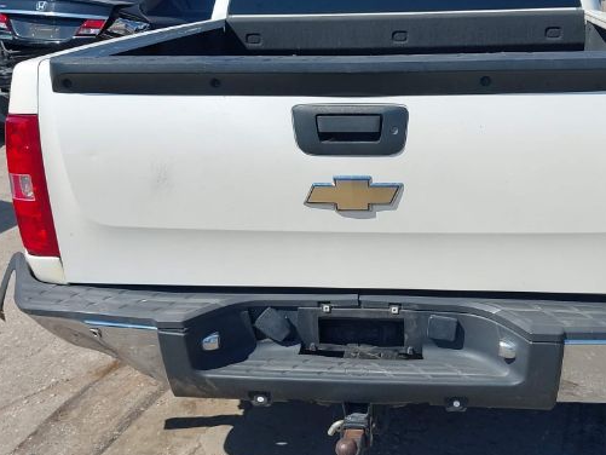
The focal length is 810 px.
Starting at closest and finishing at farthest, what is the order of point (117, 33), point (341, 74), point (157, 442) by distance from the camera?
point (341, 74)
point (157, 442)
point (117, 33)

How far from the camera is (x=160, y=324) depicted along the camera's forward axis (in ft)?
8.74

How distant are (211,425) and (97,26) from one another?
20.8ft

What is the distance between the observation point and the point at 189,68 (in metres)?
2.53

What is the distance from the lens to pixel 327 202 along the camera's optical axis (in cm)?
259

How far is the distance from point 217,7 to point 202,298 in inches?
85.7

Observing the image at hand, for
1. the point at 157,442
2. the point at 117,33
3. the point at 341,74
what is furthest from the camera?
the point at 117,33

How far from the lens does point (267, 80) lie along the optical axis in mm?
2506

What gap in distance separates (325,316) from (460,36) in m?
2.07

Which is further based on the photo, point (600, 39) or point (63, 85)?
point (600, 39)

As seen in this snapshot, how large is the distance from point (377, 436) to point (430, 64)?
1.45 m

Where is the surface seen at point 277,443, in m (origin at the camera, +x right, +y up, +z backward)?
(-0.10, -0.92, -3.56)

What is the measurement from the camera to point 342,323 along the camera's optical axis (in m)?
2.76

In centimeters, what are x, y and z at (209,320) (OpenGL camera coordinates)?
(-30, -30, -270)

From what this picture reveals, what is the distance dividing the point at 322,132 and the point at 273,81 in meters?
0.22

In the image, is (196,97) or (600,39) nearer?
(196,97)

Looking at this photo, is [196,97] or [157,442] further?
[157,442]

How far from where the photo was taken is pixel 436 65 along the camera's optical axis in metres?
2.39

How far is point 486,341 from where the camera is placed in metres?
2.59

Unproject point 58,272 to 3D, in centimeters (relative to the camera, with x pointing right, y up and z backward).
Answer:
(-86, -16, -293)

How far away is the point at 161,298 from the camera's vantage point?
281cm

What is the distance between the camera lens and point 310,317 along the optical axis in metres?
2.76

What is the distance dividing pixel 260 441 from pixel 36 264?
1.27m
